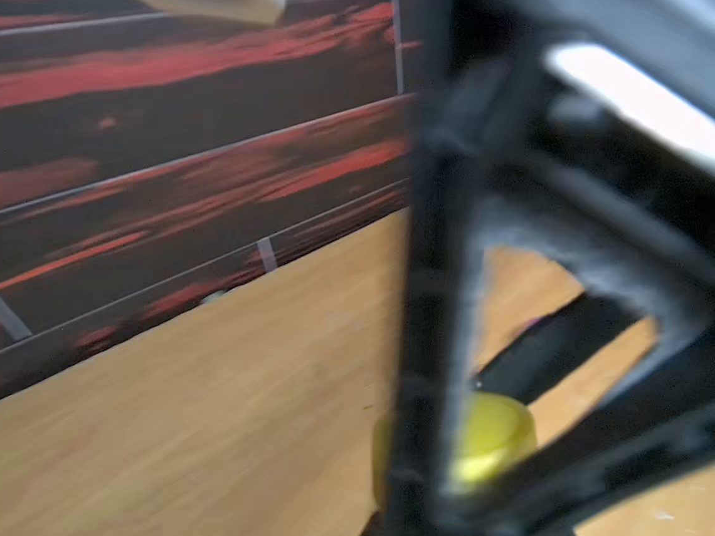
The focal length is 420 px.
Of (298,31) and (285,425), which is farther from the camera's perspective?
(298,31)

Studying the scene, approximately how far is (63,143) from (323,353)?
26.1cm

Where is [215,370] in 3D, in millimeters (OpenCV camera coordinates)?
(-125, 91, 432)

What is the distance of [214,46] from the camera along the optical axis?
43.4 centimetres

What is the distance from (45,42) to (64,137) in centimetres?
6.4

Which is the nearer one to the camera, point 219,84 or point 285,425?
point 285,425

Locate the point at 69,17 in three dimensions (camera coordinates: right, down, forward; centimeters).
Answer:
(-20.3, -17.2, 38.1)

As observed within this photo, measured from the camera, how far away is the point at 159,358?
0.459m

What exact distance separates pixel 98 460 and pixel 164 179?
23.4 cm

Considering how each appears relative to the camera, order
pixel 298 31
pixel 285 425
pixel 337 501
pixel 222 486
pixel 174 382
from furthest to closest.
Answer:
pixel 298 31 → pixel 174 382 → pixel 285 425 → pixel 222 486 → pixel 337 501

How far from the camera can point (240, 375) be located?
42.0 cm

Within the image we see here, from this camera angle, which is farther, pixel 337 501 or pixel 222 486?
pixel 222 486

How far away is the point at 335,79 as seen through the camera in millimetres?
506

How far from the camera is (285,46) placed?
46.3cm

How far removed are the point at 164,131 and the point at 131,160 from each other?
37 mm

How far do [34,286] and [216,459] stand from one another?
0.226 m

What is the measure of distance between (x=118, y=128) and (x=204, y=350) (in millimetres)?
197

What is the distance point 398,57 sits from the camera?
53.6cm

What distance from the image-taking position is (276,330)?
46.1cm

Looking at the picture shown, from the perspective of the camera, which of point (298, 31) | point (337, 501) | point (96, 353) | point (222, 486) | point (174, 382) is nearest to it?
point (337, 501)

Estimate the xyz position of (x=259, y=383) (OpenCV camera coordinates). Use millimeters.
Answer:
(-82, 99, 408)

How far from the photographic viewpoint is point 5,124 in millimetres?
390

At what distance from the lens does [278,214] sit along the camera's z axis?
21.18 inches
